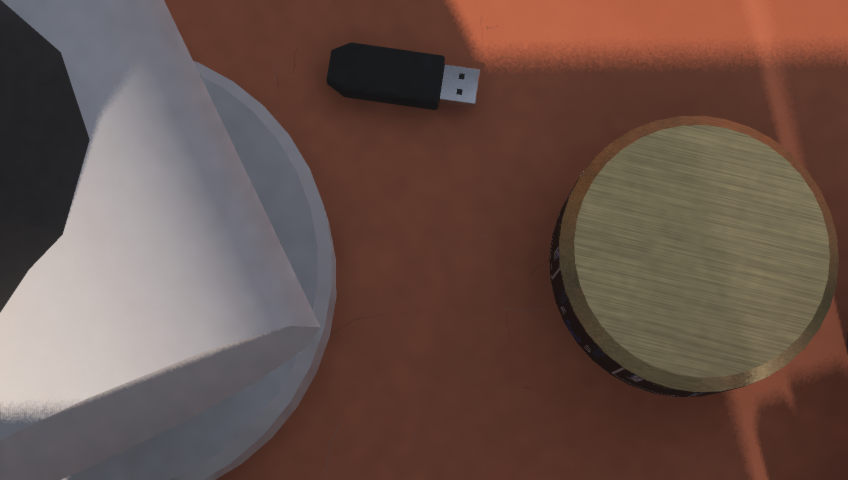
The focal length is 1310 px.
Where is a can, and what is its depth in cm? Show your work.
Position in the image: (694, 257)
Edges: (553, 288), (832, 222)
Apparent size = √((832 − 553)² + (288 − 222)²) = 287 px
Actual size ≈ 8.7 cm
Distance = focal length × actual size ÷ apparent size = 1310 × 8.7 ÷ 287 = 39.7 cm
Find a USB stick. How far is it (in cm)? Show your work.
Position in the image: (400, 77)
Edges: (329, 67), (477, 88)
Apparent size = √((477 − 329)² + (88 − 67)²) = 149 px
Actual size ≈ 4.9 cm
Distance = focal length × actual size ÷ apparent size = 1310 × 4.9 ÷ 149 = 43.1 cm
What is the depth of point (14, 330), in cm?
23.1
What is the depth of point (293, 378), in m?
0.386
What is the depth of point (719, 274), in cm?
39.2
